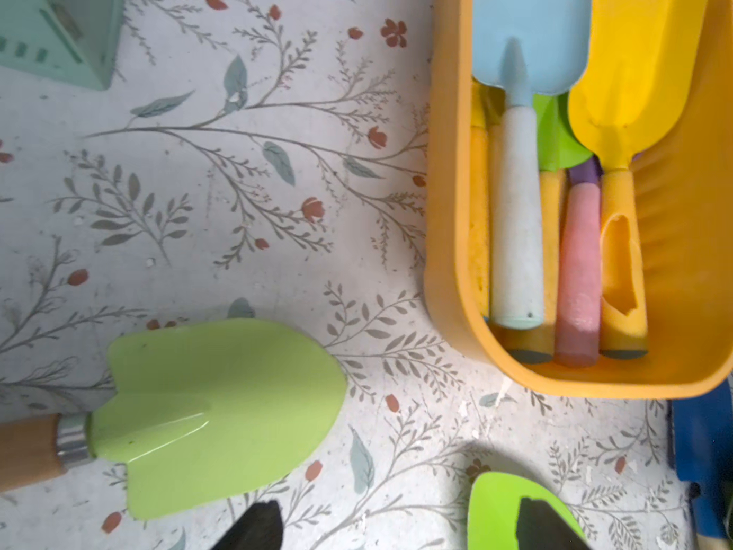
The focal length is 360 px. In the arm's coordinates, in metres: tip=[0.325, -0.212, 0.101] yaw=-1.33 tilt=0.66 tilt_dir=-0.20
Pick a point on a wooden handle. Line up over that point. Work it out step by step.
Wooden handle: at (22, 440)
Going straight down, the gripper lands at: (339, 448)
Offset right in the picture ≈ -0.116 m
Offset up in the picture ≈ 0.014 m
Picture right, in the arm's axes = (cos(yaw), sin(yaw)) = (cos(-1.33), sin(-1.33)) = (0.238, -0.971)
Picture up, in the arm's axes = (-sin(yaw), cos(yaw)) = (0.971, 0.238)
Move = offset right · picture right + offset up · picture up = -0.116 · (0.238, -0.971) + 0.014 · (0.971, 0.238) = (-0.014, 0.116) m
New position = tip + move = (0.325, -0.212) + (-0.014, 0.116) = (0.311, -0.096) m
Distance to move = √((-0.014)² + 0.116²) = 0.117 m
Already lined up (within 0.02 m)? 0.117 ≥ 0.02, so no
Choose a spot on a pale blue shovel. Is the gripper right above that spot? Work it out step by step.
Pale blue shovel: at (530, 36)
Going straight down, the gripper lands at: (339, 448)
Offset right in the picture ≈ 0.094 m
Offset up in the picture ≈ 0.201 m
Picture right, in the arm's axes = (cos(yaw), sin(yaw)) = (cos(-1.33), sin(-1.33)) = (0.238, -0.971)
Picture up, in the arm's axes = (-sin(yaw), cos(yaw)) = (0.971, 0.238)
Move = offset right · picture right + offset up · picture up = 0.094 · (0.238, -0.971) + 0.201 · (0.971, 0.238) = (0.218, -0.043) m
New position = tip + move = (0.325, -0.212) + (0.218, -0.043) = (0.543, -0.255) m
Distance to move = √(0.218² + (-0.043)²) = 0.222 m
Lined up (within 0.02 m)? 0.222 ≥ 0.02, so no
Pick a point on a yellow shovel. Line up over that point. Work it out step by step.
Yellow shovel: at (626, 100)
Going straight down, the gripper lands at: (339, 448)
Offset right in the picture ≈ 0.165 m
Offset up in the picture ≈ 0.186 m
Picture right, in the arm's axes = (cos(yaw), sin(yaw)) = (cos(-1.33), sin(-1.33)) = (0.238, -0.971)
Picture up, in the arm's axes = (-sin(yaw), cos(yaw)) = (0.971, 0.238)
Move = offset right · picture right + offset up · picture up = 0.165 · (0.238, -0.971) + 0.186 · (0.971, 0.238) = (0.220, -0.116) m
New position = tip + move = (0.325, -0.212) + (0.220, -0.116) = (0.545, -0.328) m
Distance to move = √(0.220² + (-0.116)²) = 0.249 m
Already lined up (within 0.02 m)? 0.249 ≥ 0.02, so no
